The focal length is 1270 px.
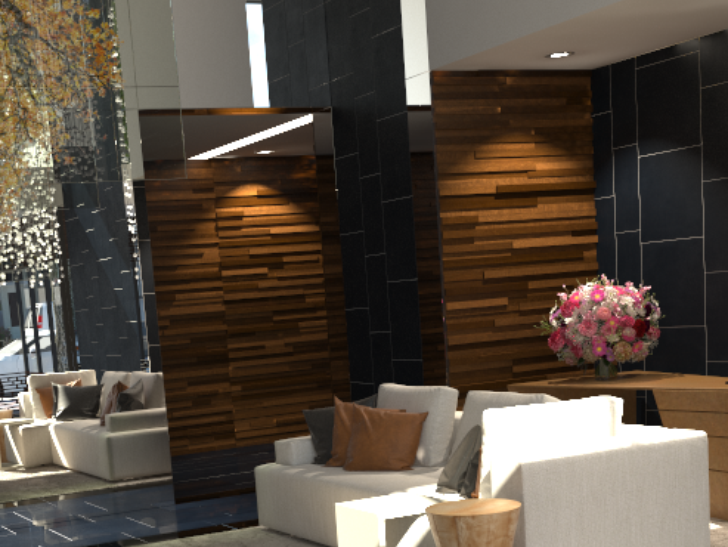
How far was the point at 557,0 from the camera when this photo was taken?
7561 mm

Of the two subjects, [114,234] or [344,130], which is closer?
[114,234]

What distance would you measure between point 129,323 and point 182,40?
79.2 inches

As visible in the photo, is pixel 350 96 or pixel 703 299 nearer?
pixel 703 299

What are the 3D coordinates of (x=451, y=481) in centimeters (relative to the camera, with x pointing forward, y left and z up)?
(615, -43, -100)

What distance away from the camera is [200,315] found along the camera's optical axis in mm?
12423

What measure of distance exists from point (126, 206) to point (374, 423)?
9.38 feet

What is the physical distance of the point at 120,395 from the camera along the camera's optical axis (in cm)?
897

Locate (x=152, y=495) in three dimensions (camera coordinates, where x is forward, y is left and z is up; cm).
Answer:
(904, 153, -159)

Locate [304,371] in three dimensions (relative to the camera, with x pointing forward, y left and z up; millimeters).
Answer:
(12956, 597, -993)

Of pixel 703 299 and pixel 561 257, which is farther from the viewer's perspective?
pixel 561 257

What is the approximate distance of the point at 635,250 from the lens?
8.98 meters

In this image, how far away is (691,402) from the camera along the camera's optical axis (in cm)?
733

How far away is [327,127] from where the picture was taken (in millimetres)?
9986

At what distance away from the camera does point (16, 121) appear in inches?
307

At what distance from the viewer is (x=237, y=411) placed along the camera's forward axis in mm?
12568

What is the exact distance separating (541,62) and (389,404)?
2.66 metres

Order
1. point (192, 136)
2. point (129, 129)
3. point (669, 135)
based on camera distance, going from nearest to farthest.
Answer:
point (129, 129), point (669, 135), point (192, 136)

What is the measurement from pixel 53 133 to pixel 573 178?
11.8 feet

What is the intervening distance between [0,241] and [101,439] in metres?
1.82

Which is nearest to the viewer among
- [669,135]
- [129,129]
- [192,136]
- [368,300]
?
[129,129]

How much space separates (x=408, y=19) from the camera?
8918 mm

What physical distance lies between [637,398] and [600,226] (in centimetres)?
123
